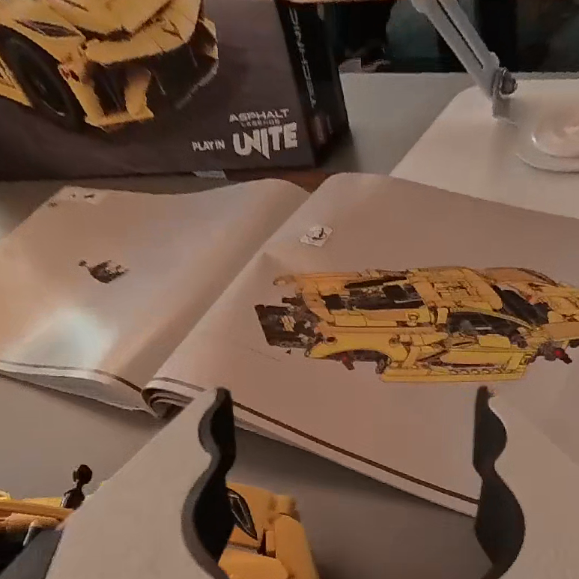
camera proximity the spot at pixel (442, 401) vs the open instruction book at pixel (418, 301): the spot at pixel (442, 401)
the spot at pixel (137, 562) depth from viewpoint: 81 millimeters
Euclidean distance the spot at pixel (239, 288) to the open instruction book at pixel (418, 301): 98 millimeters
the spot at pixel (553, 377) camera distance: 259 millimeters
